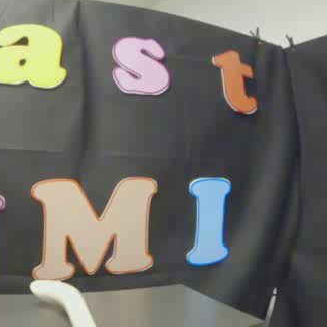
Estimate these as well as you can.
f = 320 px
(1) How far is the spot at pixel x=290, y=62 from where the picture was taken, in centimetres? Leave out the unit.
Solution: 125.5
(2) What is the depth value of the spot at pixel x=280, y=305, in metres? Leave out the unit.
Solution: 1.049
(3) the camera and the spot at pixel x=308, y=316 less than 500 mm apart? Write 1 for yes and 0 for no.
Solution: 0
